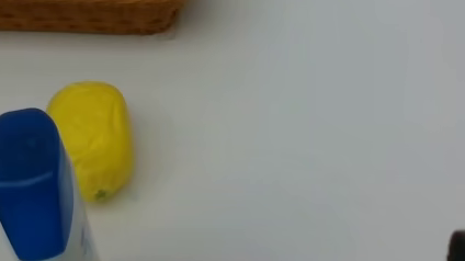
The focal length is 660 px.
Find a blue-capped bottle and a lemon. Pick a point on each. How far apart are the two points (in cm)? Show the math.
Blue-capped bottle: pixel (27, 170), depth ~ 24.8 cm
Lemon: pixel (89, 112), depth ~ 42.6 cm
Offset across the image ~ 1.9 cm
Depth offset = 42.6 - 24.8 = 17.8 cm
Total distance = sqrt(offset across the image**2 + depth offset**2) = sqrt(1.9**2 + 17.8**2) = 17.9 cm
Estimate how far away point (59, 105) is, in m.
0.44
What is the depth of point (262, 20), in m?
0.56
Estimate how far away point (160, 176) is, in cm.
45.7
